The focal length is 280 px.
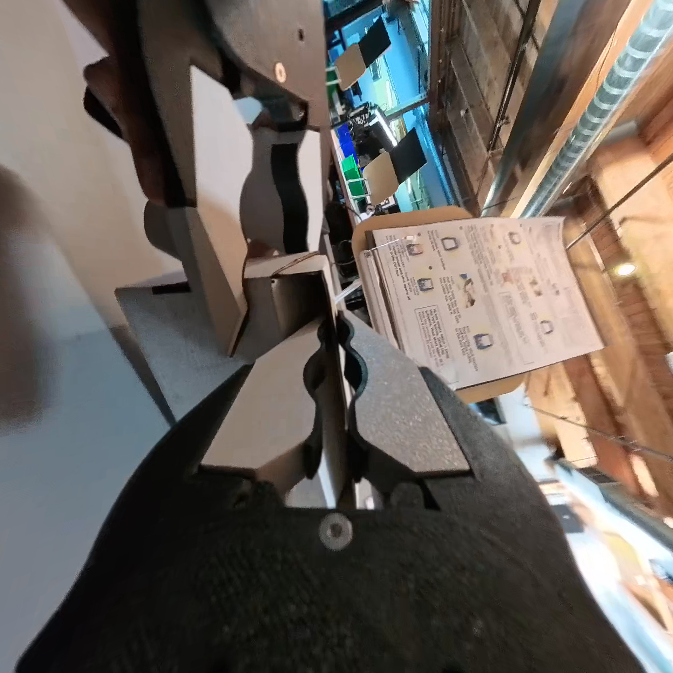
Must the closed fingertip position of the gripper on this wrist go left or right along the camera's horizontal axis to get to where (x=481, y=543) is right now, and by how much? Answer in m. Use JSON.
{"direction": "right", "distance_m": 0.025}

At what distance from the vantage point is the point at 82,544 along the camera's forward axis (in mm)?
137

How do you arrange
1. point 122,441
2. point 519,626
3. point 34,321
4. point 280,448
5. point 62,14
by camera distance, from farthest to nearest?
point 62,14 > point 122,441 > point 34,321 > point 280,448 > point 519,626

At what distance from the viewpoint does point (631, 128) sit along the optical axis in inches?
108.84

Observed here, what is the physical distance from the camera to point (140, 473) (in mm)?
63

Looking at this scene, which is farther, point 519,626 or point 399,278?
point 399,278

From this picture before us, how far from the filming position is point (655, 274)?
2618 mm

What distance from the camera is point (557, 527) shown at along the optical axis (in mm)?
56

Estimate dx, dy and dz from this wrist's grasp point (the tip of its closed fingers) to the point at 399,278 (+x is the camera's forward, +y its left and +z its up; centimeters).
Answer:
(30.5, -10.3, 8.0)

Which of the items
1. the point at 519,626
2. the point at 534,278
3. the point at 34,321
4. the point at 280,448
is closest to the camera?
the point at 519,626

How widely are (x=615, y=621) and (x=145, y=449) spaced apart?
8.230m

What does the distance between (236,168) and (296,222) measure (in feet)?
0.176

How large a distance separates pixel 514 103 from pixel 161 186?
613.6 cm

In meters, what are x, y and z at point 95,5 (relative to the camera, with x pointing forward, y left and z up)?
(0.100, 0.085, 0.117)

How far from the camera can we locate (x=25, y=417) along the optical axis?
5.13 inches

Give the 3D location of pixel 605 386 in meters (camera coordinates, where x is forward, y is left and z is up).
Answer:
(4.442, -4.238, -0.791)

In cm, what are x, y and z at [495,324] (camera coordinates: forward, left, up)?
(47.2, -26.5, 2.1)

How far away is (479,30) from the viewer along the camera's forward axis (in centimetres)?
462.7

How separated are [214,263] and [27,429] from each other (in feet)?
0.397

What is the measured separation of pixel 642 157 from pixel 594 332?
3.688 metres

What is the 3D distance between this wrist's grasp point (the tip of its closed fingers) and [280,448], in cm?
9.5

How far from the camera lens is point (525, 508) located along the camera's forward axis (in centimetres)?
5.7

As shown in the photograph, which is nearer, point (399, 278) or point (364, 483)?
point (399, 278)

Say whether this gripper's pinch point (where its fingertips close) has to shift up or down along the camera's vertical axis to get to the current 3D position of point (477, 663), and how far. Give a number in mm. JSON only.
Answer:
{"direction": "down", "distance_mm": 57}

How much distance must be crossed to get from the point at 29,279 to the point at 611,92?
3311 mm

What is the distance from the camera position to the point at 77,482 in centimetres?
14.1

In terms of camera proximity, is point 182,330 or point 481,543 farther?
point 182,330
